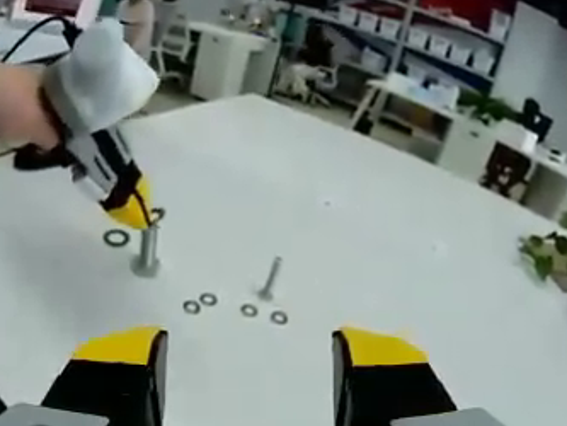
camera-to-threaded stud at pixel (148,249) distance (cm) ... 38.3
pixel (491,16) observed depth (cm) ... 397.0
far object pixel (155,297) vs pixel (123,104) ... pixel (155,297)
